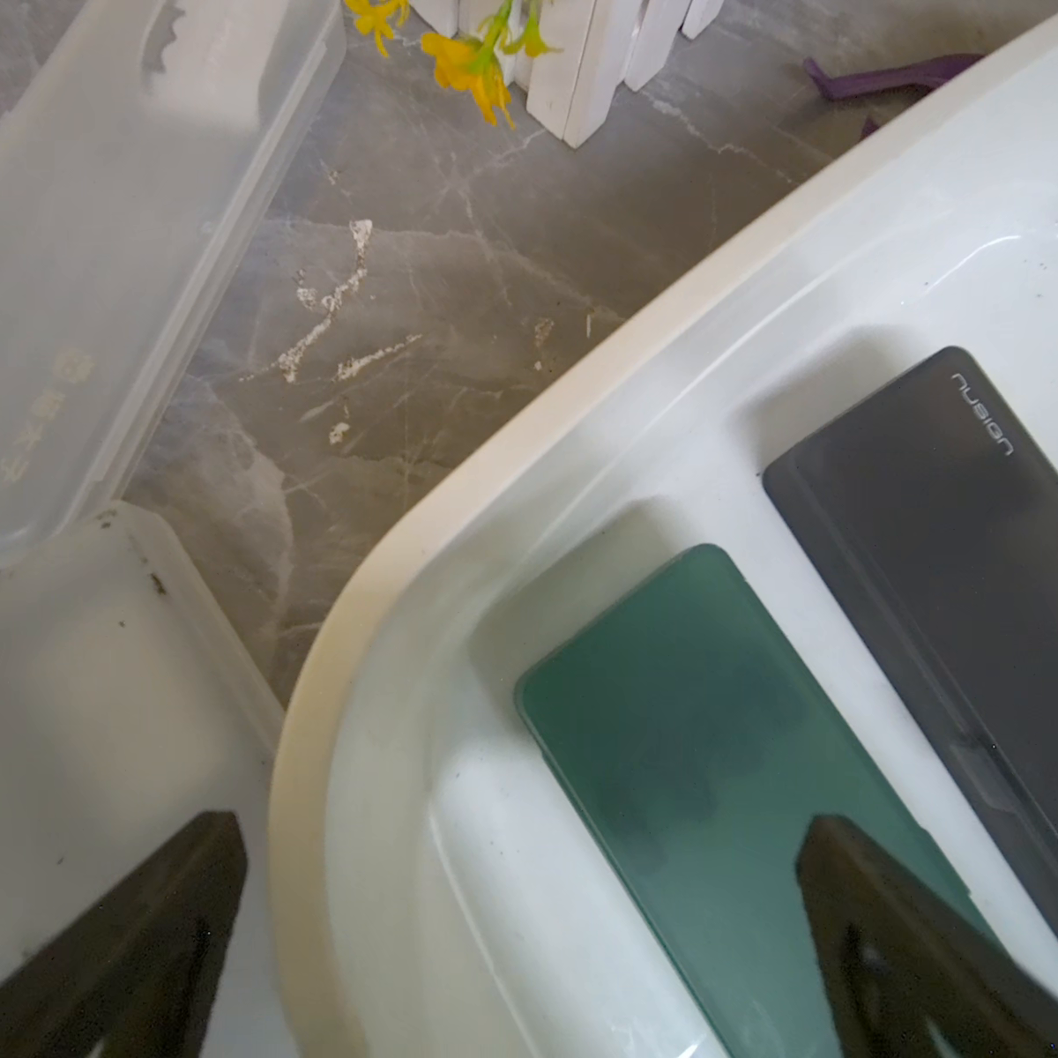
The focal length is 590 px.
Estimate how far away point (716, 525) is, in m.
0.191
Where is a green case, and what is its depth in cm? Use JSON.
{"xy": [696, 740], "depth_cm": 15.4}
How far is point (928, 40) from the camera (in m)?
0.251
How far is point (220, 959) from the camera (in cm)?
9.5
